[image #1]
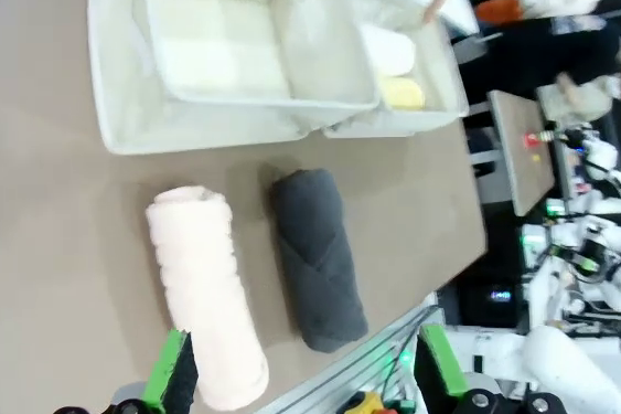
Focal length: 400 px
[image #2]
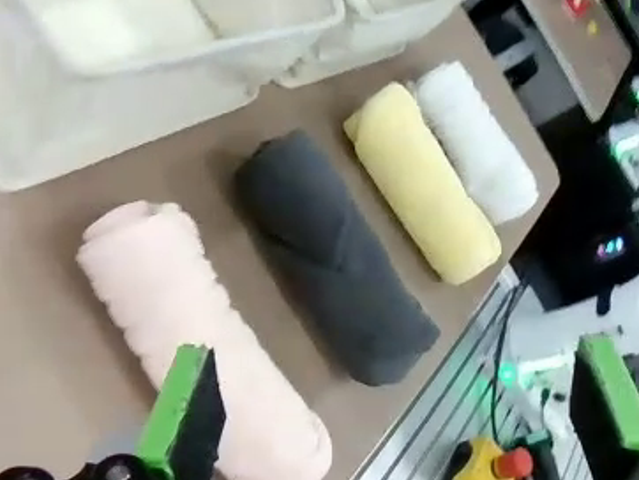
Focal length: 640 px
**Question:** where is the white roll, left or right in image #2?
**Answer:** right

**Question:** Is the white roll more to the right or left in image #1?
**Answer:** left

